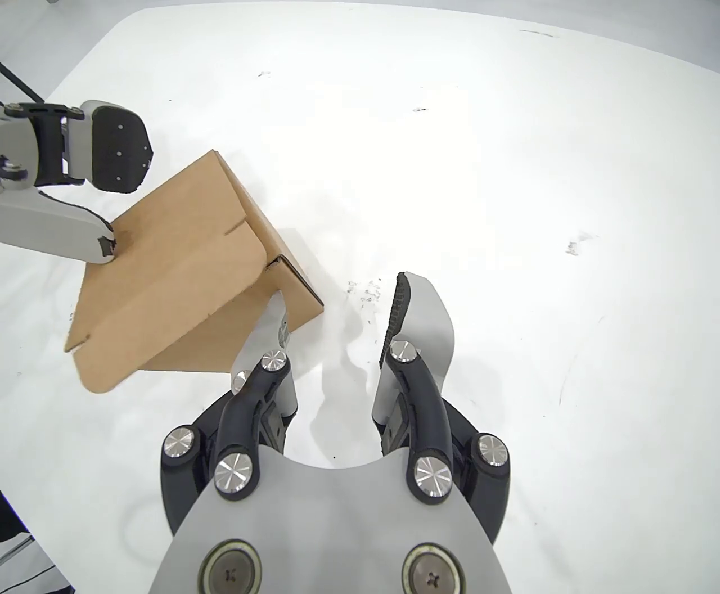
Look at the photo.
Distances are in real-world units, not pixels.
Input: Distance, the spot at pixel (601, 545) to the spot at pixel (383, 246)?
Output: Approximately 8 inches.
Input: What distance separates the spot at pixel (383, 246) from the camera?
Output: Approximately 8 inches.
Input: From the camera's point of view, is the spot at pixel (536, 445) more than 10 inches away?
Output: Nope.
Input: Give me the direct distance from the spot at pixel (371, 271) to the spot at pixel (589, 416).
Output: Approximately 6 inches.
